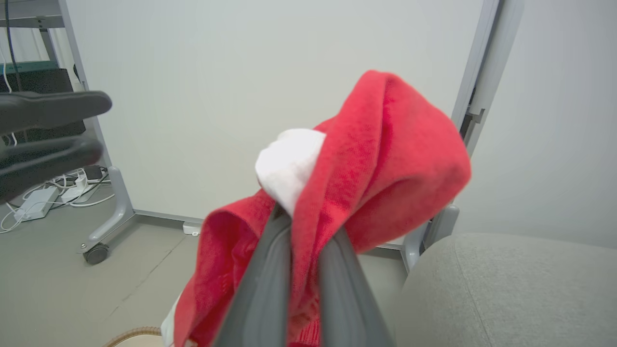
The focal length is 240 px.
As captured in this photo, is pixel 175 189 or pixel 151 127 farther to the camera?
pixel 175 189

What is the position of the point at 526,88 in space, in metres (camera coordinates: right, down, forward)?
(0.477, -0.180, 0.486)

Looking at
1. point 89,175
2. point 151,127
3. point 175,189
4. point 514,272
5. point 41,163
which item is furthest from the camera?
point 89,175

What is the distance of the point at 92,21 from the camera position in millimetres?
562

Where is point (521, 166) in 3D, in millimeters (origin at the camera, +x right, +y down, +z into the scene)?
(532, -12, 561)

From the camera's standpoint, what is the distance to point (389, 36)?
488mm

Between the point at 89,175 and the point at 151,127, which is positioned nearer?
the point at 151,127

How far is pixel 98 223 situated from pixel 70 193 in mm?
295

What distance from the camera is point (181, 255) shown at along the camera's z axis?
749mm

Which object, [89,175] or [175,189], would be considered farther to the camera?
[89,175]

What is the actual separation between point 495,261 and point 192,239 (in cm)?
82.7

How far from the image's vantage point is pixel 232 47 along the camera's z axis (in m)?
0.544

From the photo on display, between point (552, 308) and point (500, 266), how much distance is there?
0.072 metres

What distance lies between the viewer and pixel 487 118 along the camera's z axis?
52.7cm

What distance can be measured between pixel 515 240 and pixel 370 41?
457 millimetres

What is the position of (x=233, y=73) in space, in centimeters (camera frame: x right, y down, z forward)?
(-17.5, -23.9, 56.9)

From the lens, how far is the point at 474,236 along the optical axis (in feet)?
1.285

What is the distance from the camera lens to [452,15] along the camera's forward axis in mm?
453

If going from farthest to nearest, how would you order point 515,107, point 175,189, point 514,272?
point 175,189
point 515,107
point 514,272

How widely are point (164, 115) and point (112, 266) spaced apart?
49.1 cm

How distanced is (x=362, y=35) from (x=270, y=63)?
8.37 inches

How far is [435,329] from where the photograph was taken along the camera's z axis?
303 mm

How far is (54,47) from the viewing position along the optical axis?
4.868 feet
